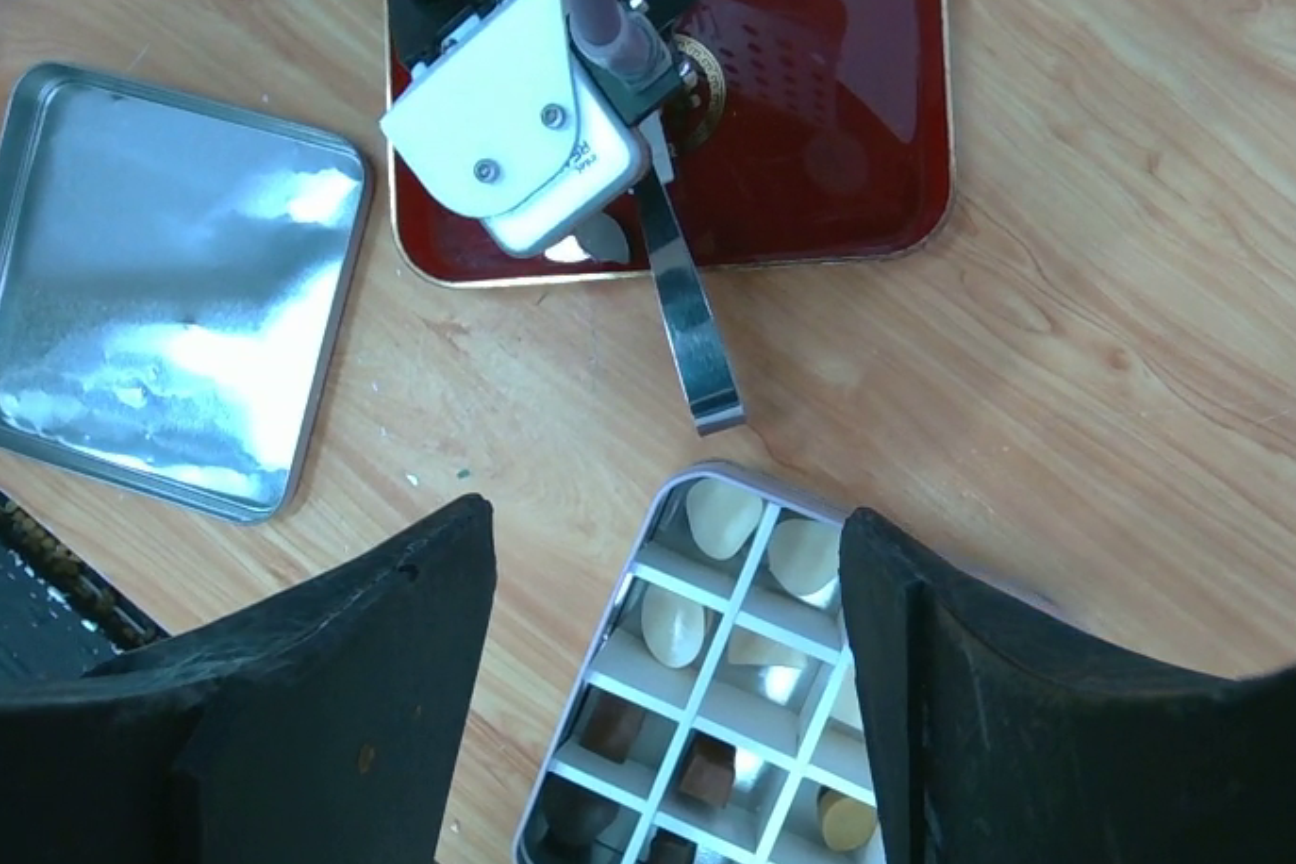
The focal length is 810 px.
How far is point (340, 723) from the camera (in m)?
0.086
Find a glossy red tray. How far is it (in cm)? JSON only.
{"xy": [814, 180], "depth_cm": 35.2}
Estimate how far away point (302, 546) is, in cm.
38.3
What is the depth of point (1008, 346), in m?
0.346
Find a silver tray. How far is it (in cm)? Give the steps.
Location: (168, 231)
Edges: (103, 480), (204, 99)
Size in the image = √((204 − 103)² + (480 − 99)²) = 394 px
True size ≈ 19.0 cm
Depth = focal length × true size ÷ size in the image = 810 × 19.0 ÷ 394 = 39.1 cm
